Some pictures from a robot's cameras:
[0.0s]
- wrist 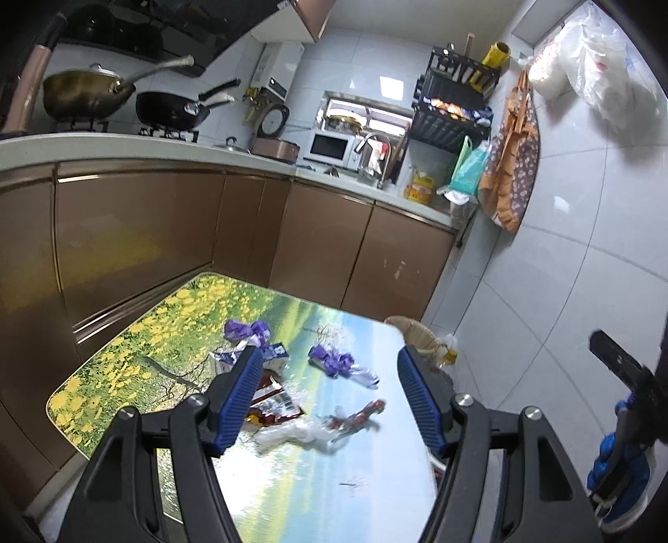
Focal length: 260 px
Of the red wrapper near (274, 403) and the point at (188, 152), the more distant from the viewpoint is the point at (188, 152).
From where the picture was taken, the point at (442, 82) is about 101 cm away.
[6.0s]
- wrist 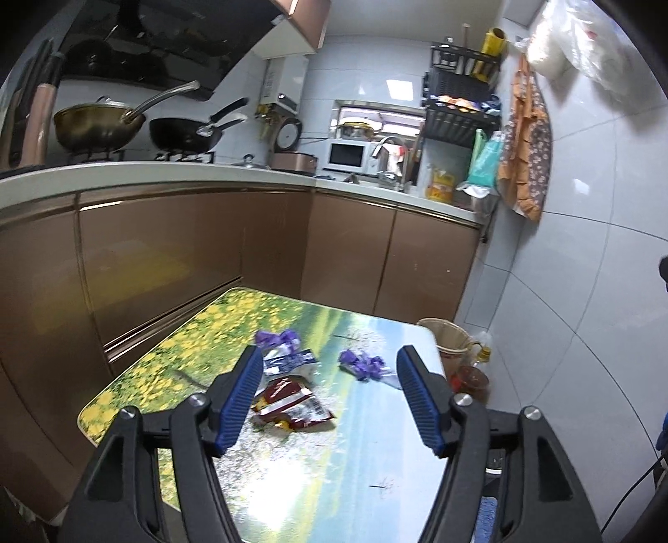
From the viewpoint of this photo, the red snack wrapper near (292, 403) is 35 cm away.
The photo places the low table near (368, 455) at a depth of 30 cm.
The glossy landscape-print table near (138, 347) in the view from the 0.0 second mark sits 36 cm from the camera.
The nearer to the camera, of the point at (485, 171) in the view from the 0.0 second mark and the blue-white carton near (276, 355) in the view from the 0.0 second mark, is the blue-white carton near (276, 355) in the view from the 0.0 second mark.
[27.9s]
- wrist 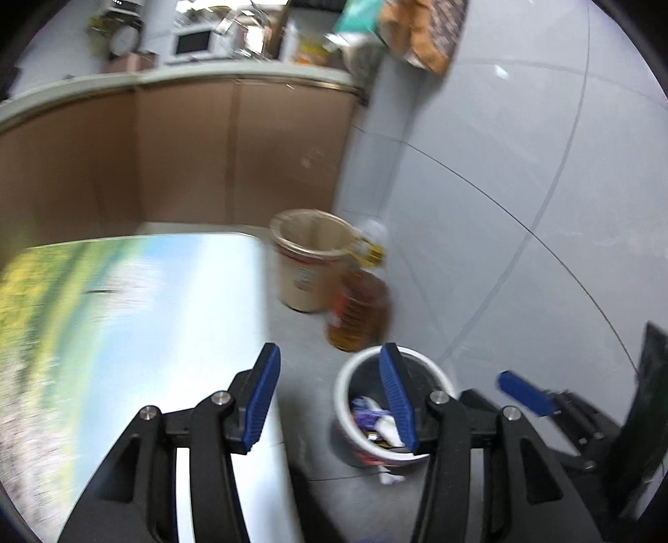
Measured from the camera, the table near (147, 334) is 22 cm away.
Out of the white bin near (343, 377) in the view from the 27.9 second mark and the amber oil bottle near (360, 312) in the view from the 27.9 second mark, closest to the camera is the white bin.
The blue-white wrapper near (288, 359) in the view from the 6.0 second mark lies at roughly 41 cm from the camera.
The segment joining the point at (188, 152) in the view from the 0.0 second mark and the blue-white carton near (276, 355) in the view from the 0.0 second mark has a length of 53 cm.
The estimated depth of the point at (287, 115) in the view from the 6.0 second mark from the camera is 156 cm.
